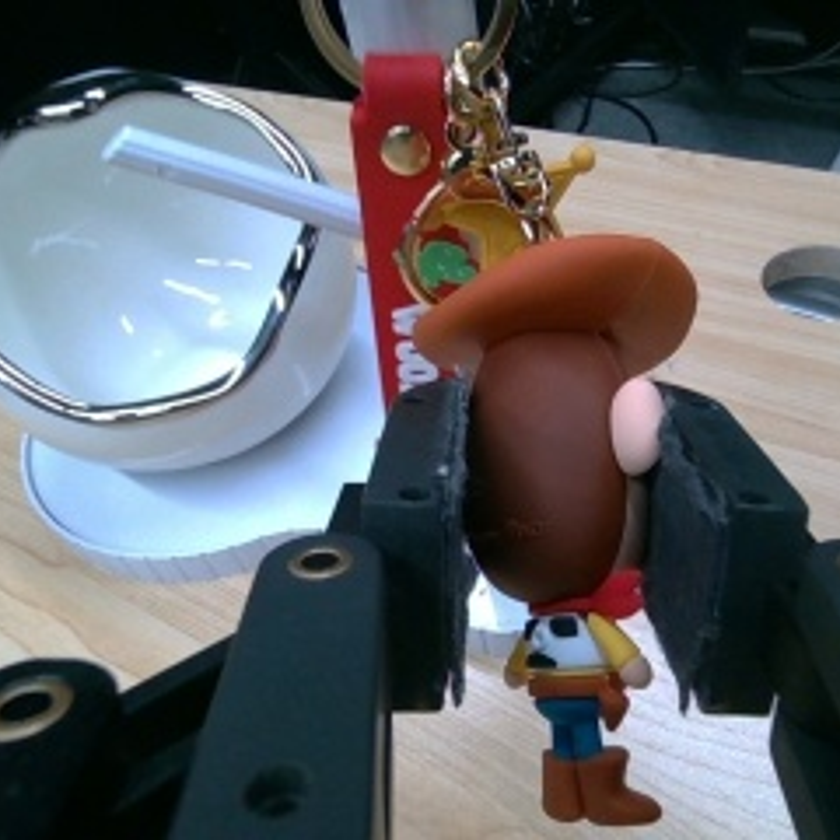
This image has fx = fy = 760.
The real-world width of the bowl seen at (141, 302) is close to 5.1 in.
